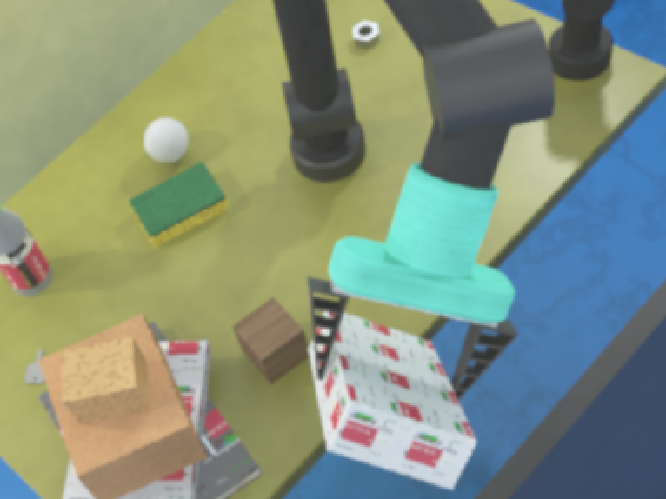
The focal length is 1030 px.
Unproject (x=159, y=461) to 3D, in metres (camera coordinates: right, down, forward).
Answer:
(-0.172, 0.211, 0.999)

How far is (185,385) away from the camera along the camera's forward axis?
1.088m

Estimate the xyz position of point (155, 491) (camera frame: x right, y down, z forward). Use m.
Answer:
(-0.180, 0.246, 1.020)

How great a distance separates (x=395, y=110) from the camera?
4.347ft

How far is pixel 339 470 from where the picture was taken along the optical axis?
1790mm

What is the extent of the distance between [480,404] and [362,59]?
2.372ft

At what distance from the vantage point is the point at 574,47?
1.286m

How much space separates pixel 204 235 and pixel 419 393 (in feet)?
1.738

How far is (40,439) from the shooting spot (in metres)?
1.115

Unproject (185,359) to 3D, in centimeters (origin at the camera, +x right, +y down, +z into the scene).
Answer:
(-16.1, 11.9, 110.7)

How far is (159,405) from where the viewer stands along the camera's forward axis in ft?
3.243

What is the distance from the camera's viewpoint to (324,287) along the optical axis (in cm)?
78.3

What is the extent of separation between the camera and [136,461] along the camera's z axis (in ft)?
3.217

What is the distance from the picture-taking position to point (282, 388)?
1115 millimetres
